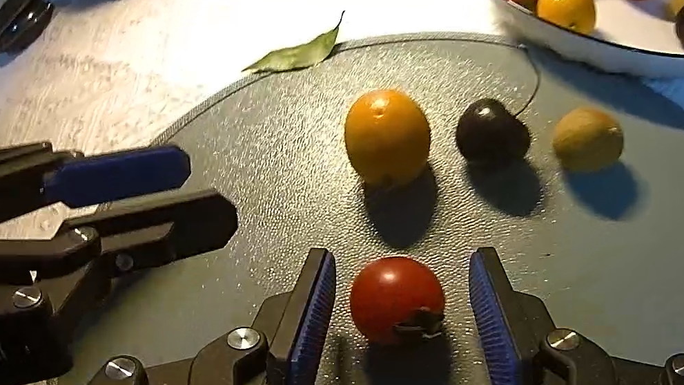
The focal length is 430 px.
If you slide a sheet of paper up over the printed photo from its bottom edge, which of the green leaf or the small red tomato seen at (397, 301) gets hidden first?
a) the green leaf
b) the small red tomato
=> b) the small red tomato
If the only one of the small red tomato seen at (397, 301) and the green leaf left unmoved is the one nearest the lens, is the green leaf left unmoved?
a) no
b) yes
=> a) no
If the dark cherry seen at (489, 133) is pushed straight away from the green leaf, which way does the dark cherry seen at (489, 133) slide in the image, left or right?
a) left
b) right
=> b) right
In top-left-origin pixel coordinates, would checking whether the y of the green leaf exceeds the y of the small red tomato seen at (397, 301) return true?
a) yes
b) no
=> b) no
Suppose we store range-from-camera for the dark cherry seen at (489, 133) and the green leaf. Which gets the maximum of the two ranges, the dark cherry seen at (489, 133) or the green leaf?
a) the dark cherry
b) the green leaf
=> b) the green leaf
